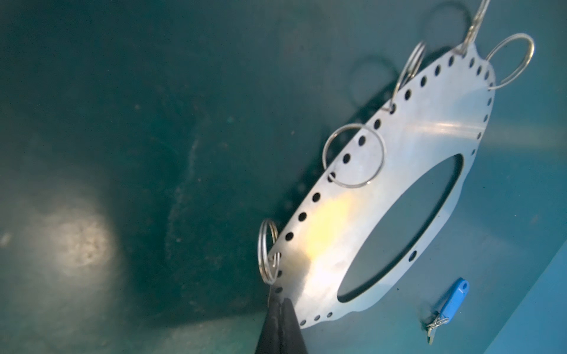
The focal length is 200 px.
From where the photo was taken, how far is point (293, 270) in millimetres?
95

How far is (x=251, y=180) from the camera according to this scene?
72 millimetres

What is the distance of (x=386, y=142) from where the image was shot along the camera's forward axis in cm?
9.1

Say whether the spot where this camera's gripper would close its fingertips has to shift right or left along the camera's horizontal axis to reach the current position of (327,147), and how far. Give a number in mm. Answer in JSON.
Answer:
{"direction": "right", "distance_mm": 20}

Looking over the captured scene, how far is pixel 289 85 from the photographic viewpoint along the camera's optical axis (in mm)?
67

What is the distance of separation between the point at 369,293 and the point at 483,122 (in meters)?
0.123

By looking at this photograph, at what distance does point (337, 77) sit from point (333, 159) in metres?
0.028

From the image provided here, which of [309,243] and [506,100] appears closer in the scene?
[309,243]

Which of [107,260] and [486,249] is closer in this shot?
[107,260]

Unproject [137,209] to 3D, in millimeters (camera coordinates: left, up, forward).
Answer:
(43, -3, 60)

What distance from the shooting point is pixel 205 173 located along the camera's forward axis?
0.213ft

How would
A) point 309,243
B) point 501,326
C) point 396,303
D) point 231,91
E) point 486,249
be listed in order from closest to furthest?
1. point 231,91
2. point 309,243
3. point 396,303
4. point 486,249
5. point 501,326

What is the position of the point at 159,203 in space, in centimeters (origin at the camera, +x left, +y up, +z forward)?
(3.8, -0.2, 6.2)

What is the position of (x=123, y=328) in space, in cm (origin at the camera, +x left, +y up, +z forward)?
(5.6, -4.4, 7.1)

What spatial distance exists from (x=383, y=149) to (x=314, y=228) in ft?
0.154

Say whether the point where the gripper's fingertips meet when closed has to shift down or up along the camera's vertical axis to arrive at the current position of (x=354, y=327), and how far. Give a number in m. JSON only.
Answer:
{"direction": "down", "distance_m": 0.037}

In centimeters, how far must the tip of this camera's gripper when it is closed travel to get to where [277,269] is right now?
2.1

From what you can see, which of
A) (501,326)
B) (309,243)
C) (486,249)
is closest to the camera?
(309,243)

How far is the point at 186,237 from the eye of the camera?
70 millimetres

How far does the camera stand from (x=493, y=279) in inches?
10.14

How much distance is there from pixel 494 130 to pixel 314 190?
0.143 metres

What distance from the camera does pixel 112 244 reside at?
61 millimetres

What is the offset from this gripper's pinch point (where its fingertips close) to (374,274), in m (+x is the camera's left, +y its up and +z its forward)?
(-0.064, 0.003, 0.036)

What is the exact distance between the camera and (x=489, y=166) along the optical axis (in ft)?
0.479

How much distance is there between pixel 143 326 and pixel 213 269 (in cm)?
3.1

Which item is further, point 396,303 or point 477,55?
point 396,303

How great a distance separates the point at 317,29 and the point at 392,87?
0.042 metres
